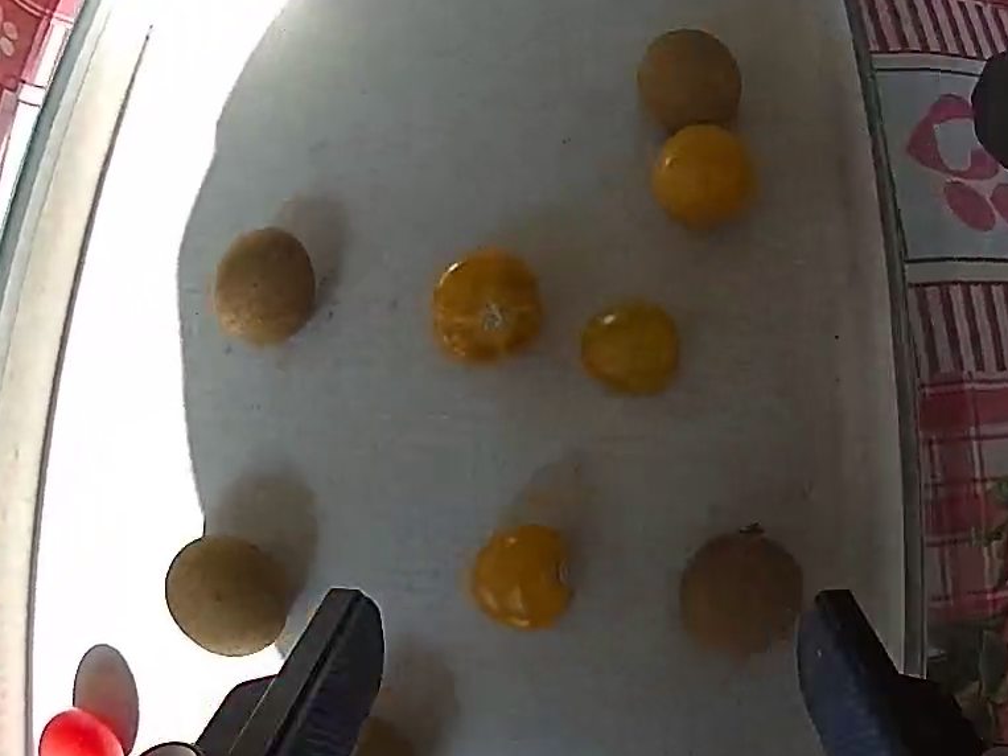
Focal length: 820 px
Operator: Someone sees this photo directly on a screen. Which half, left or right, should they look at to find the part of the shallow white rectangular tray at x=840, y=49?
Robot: Right
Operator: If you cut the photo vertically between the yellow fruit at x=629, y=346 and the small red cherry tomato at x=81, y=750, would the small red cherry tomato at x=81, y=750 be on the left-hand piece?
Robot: Yes
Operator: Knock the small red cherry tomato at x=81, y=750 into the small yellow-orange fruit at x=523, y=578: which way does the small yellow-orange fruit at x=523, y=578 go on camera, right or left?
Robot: Right
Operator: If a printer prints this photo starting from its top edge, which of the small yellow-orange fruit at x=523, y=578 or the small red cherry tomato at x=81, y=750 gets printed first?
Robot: The small yellow-orange fruit
